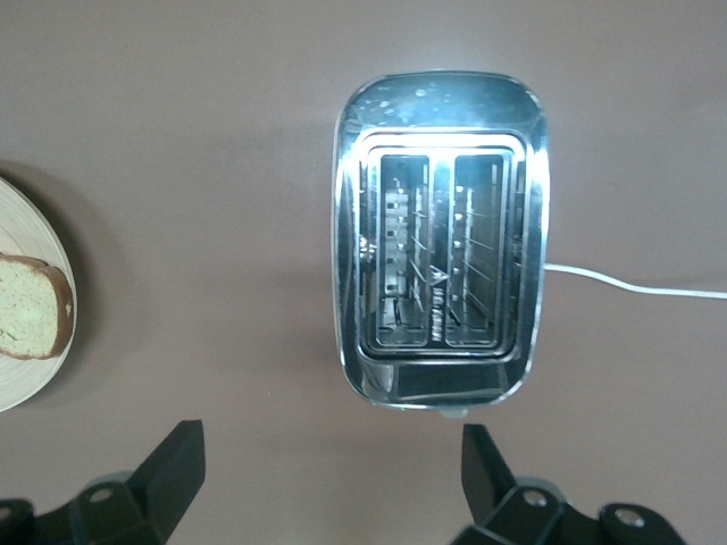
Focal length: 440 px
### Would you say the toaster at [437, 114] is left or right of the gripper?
In the photo, the toaster at [437, 114] is found to the right of the gripper.

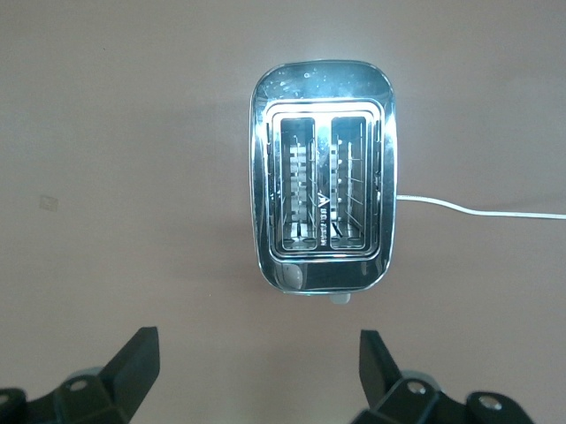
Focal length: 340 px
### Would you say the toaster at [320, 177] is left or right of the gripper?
In the photo, the toaster at [320, 177] is found to the right of the gripper.

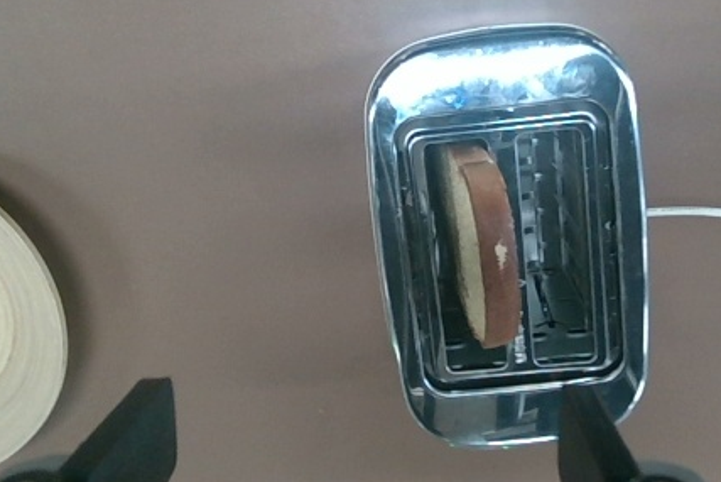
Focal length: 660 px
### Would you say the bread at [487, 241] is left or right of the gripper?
In the photo, the bread at [487, 241] is found to the right of the gripper.

